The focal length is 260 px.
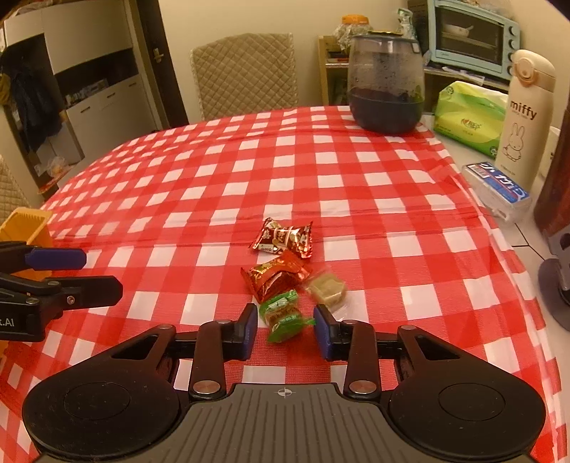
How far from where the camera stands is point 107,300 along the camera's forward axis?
0.137 m

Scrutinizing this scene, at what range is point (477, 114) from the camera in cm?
30.2

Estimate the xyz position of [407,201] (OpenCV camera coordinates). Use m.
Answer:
(0.125, -0.045, 0.247)

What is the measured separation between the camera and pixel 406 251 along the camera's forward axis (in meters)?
0.205

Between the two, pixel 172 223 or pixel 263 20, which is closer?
pixel 172 223

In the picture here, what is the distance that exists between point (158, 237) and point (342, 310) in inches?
7.85

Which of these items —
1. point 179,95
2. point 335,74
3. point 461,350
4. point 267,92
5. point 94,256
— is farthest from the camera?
point 179,95

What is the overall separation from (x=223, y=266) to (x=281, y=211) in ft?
0.267

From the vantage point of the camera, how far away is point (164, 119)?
9.186 ft

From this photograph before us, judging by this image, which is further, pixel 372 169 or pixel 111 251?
pixel 372 169

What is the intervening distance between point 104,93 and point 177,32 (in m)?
1.545

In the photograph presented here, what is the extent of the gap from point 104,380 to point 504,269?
26.5 cm

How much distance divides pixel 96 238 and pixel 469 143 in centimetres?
56.5

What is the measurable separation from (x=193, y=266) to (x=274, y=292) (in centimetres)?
8.4

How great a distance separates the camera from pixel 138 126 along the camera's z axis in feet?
8.011

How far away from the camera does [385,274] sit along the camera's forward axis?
194 millimetres

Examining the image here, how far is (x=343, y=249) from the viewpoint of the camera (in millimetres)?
217

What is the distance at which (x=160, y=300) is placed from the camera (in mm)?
203

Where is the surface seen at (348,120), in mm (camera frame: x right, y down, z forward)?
(115, -224, 428)

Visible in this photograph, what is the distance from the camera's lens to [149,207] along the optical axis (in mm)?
308

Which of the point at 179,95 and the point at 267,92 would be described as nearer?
the point at 267,92

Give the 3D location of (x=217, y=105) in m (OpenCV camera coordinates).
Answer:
(-0.288, -0.602, 1.008)

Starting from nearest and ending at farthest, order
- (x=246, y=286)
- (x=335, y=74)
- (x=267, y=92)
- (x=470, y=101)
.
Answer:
(x=246, y=286) → (x=470, y=101) → (x=335, y=74) → (x=267, y=92)
